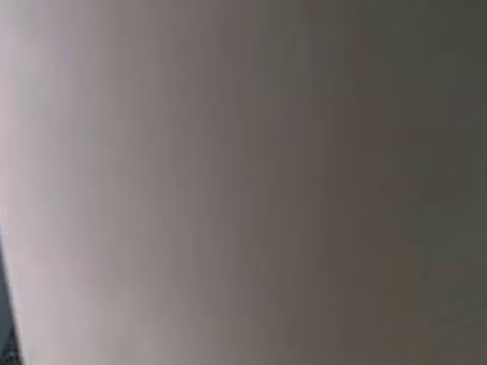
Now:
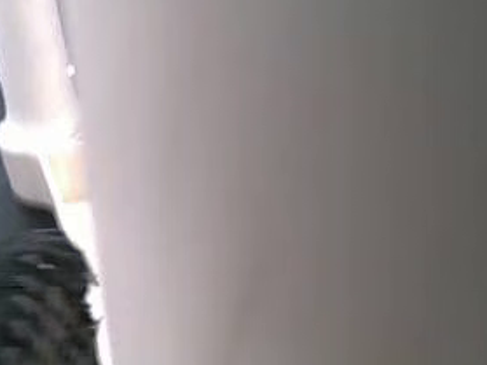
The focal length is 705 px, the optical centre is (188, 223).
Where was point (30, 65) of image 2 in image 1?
hidden
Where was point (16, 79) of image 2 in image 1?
hidden
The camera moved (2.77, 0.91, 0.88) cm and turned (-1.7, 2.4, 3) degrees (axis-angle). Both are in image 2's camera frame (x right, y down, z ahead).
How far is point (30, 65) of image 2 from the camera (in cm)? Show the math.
Same point in image 1: hidden, so can't triangulate
Depth by eye ≈ 31.1 cm
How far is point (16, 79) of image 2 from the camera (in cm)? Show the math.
Same point in image 1: hidden, so can't triangulate
Depth by eye ≈ 31.5 cm
